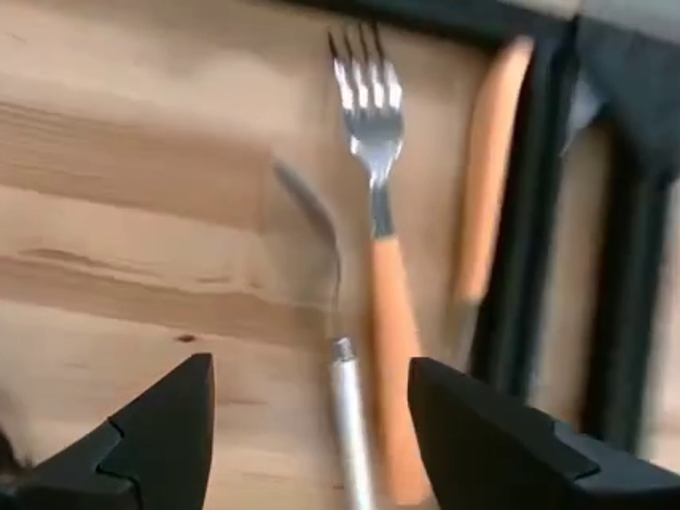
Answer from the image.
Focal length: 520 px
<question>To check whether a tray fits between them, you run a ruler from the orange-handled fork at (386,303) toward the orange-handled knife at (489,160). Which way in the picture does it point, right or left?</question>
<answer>right</answer>
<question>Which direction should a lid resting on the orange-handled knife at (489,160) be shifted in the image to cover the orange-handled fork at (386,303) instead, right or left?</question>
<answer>left</answer>
